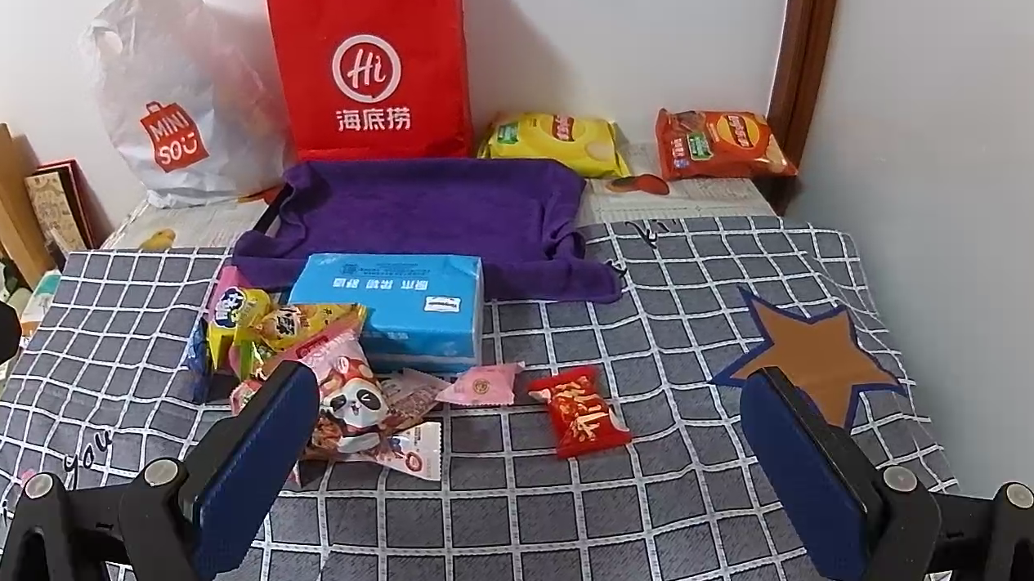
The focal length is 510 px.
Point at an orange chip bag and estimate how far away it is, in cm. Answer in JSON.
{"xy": [698, 141], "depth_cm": 64.6}
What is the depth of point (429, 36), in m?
0.521
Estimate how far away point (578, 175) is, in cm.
62.6
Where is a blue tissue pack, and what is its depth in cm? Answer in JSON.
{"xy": [421, 300], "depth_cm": 37.0}
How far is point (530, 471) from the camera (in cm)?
30.9
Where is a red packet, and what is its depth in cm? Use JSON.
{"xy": [584, 422], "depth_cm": 33.2}
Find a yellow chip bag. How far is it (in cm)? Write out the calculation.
Location: (584, 145)
Edges: (487, 137), (618, 150)
Size in pixels = sqrt((618 - 487)^2 + (150 - 137)^2) = 132 px
Real size: about 16.8 cm
Depth = focal length * real size / size in pixels = 510 * 16.8 / 132 = 64.9 cm
